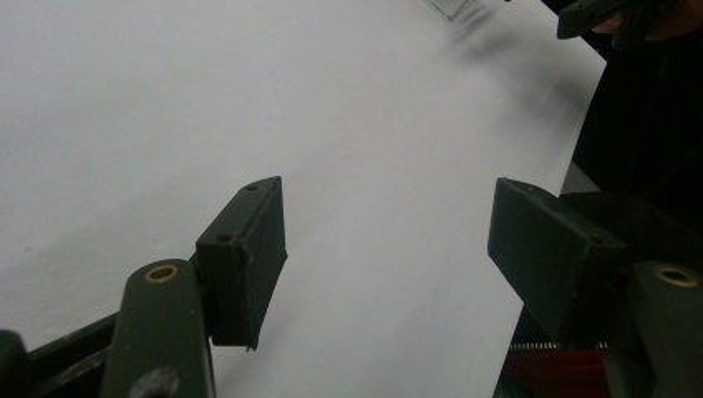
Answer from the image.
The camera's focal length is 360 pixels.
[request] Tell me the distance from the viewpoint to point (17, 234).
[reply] Roughly 12.5 cm
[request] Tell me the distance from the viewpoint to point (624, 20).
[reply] Roughly 29.3 cm
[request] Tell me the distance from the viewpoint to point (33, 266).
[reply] Roughly 12.3 cm
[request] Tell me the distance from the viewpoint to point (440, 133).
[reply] Roughly 25.7 cm
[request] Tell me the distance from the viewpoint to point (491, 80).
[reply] Roughly 32.4 cm
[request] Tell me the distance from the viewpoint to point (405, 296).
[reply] Roughly 18.3 cm
